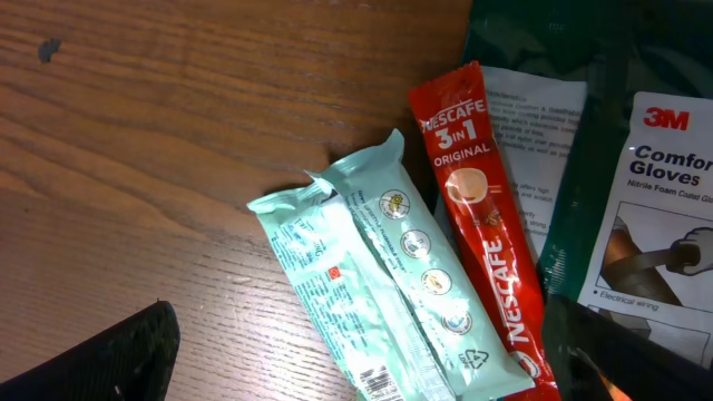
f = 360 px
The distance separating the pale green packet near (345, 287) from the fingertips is 72 mm.
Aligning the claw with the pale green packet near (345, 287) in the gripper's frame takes 4 mm left and 35 mm down.
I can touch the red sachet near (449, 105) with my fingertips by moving 41 mm right, 43 mm up and 89 mm forward.
